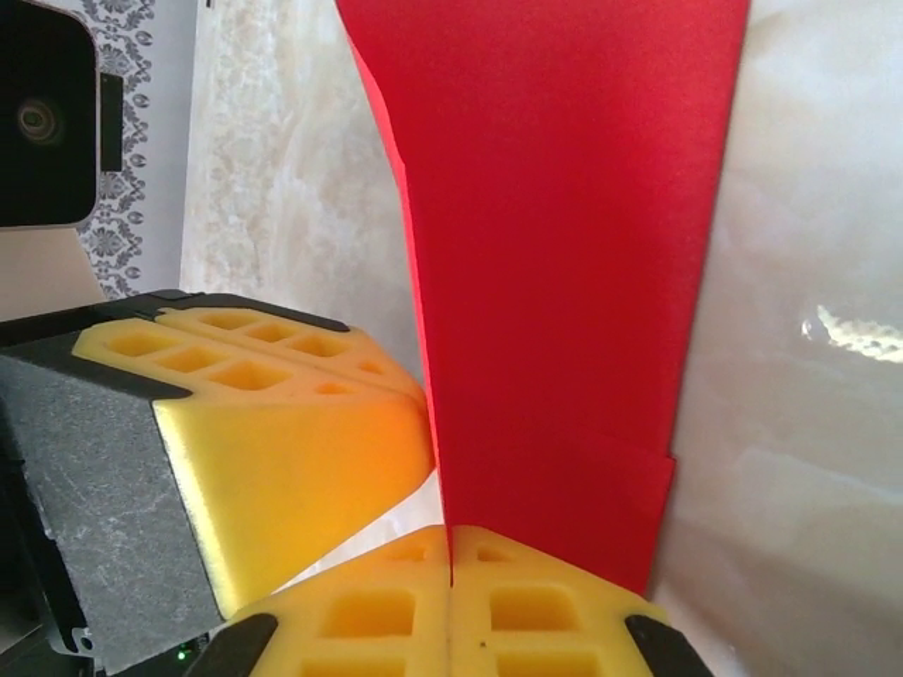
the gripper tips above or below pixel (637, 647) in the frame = Above.
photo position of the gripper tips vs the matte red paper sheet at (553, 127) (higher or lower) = Lower.
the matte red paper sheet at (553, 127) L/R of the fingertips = Right.
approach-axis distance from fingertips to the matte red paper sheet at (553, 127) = 35 millimetres.
